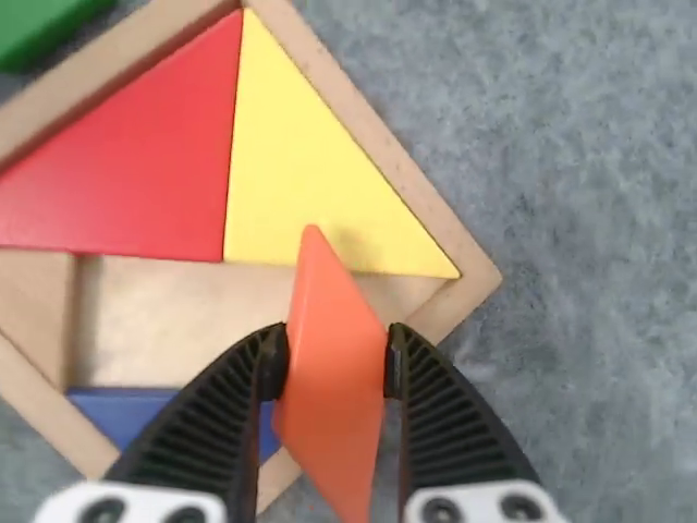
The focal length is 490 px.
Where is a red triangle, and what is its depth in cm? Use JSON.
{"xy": [141, 185], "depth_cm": 12.7}
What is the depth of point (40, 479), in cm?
13.0
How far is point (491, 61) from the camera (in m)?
0.160
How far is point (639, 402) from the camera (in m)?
0.170
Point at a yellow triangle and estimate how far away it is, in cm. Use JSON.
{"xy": [300, 185], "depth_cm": 13.7}
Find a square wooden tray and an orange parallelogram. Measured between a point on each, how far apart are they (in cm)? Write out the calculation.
Square wooden tray: at (457, 288), depth ≈ 14.6 cm
Orange parallelogram: at (327, 328), depth ≈ 12.0 cm
Offset across the image ≈ 3.8 cm
Depth offset = 14.6 - 12.0 = 2.6 cm
Straight-line distance = sqrt(offset across the image^2 + depth offset^2) = sqrt(3.8^2 + 2.6^2) = 4.6 cm
